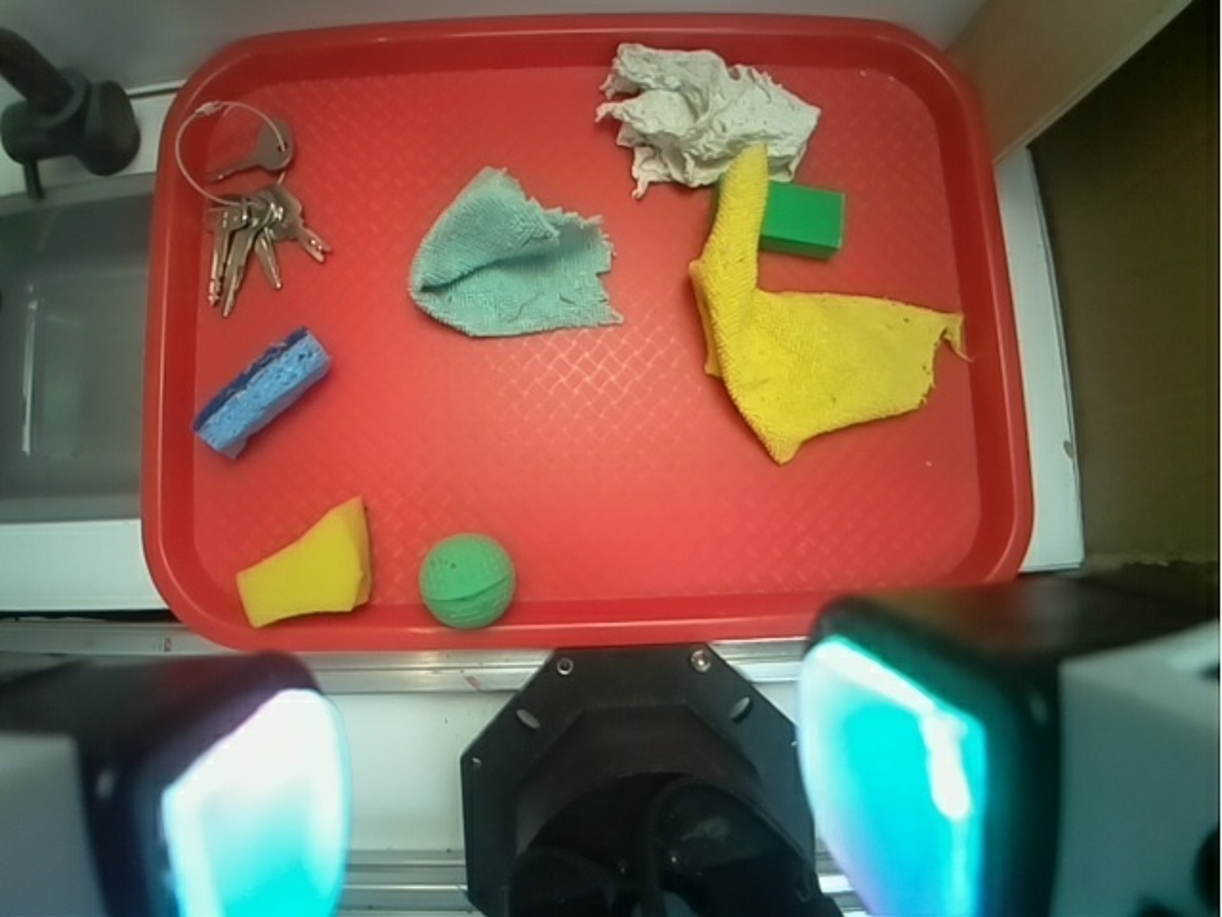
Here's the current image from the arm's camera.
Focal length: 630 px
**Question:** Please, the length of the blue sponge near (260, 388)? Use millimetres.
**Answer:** It measures roughly 68 millimetres.

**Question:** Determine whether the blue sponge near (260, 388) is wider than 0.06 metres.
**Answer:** No.

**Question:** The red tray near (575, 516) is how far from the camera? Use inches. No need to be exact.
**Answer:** 11 inches.

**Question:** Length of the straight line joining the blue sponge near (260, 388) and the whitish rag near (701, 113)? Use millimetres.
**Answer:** Looks like 236 millimetres.

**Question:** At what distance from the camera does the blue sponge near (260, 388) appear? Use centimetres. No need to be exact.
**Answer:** Roughly 28 centimetres from the viewpoint.

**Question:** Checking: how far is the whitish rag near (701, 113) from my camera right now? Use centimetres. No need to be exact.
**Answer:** Around 28 centimetres.

